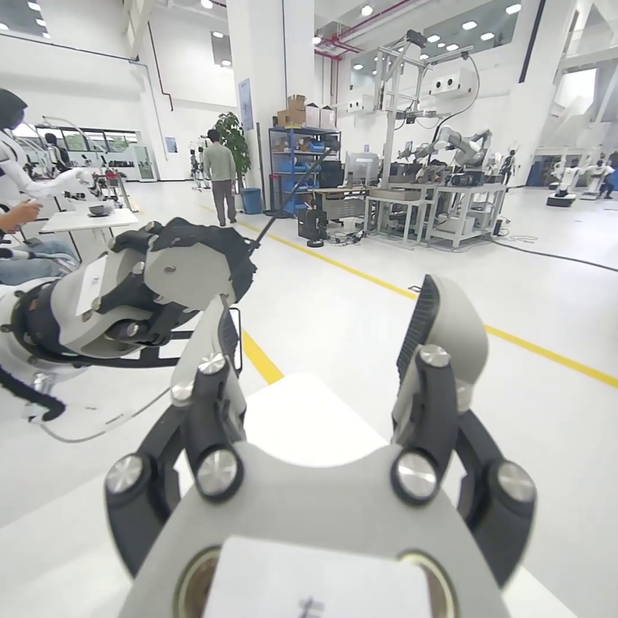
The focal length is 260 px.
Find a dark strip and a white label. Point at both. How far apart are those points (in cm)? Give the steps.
Dark strip: at (526, 61), depth ≈ 485.1 cm
White label: at (261, 578), depth ≈ 4.3 cm
Gap across the image ≈ 578.1 cm
Depth gap = 485.1 − 4.3 = 480.8 cm
Distance = √(gap across the image² + depth gap²) = √(578.1² + 480.8²) = 751.9 cm
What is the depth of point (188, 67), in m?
5.908
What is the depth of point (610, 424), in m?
1.234
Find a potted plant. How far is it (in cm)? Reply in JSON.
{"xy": [227, 125], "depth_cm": 478.0}
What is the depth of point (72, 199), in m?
2.479
